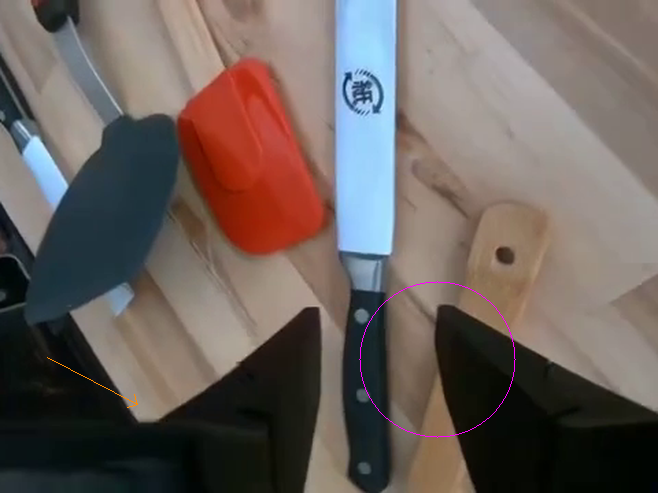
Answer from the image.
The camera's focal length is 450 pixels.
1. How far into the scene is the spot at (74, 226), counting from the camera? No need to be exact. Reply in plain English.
25 centimeters from the camera.
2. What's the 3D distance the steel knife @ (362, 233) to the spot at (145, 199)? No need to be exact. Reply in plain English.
Roughly 10 centimeters in a straight line.
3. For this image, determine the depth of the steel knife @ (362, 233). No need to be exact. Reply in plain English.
I'd estimate 19 centimeters.
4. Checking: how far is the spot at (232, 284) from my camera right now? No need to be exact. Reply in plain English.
I'd estimate 24 centimeters.
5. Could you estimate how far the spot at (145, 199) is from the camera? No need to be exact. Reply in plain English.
Estimated at 21 centimeters.
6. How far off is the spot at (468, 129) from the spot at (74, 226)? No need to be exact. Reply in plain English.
About 21 centimeters.
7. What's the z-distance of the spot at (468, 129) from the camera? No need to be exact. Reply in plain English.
17 centimeters.
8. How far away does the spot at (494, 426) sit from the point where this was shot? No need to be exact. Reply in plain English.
It's 7 centimeters away.
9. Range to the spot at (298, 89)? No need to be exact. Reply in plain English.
That's 21 centimeters.
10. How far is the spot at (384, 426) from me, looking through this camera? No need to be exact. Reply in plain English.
20 centimeters or so.
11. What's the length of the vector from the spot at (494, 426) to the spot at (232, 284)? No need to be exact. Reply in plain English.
Roughly 19 centimeters.
